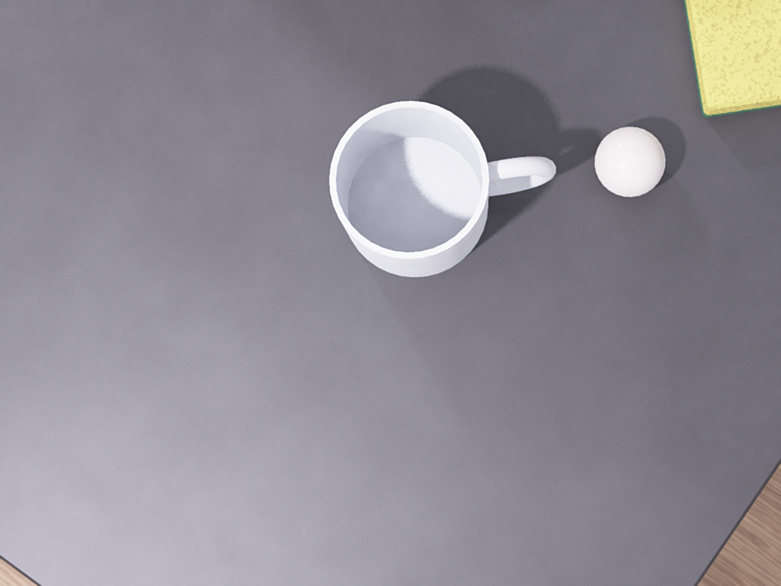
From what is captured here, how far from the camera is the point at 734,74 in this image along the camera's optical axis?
0.904 m

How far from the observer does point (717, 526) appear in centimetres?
90.3

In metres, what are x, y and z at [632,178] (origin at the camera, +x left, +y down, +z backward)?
(-0.130, -0.062, -0.891)

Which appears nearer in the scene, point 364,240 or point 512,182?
point 364,240

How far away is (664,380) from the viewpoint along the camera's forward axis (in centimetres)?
91.3

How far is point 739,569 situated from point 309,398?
79.1 cm

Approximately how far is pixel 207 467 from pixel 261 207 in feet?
0.486

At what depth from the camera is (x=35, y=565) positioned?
92.1 cm

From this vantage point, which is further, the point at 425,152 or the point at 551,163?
the point at 425,152

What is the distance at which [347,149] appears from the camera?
86.5 cm

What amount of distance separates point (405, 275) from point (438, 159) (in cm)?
6.8

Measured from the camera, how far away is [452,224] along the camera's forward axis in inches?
36.39

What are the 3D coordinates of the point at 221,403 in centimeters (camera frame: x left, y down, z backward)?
(9.4, 6.1, -92.5)

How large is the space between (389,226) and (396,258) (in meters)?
0.081

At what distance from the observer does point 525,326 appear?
920 mm

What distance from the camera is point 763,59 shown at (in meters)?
0.904

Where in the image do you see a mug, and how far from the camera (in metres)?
(420, 187), 0.927 metres
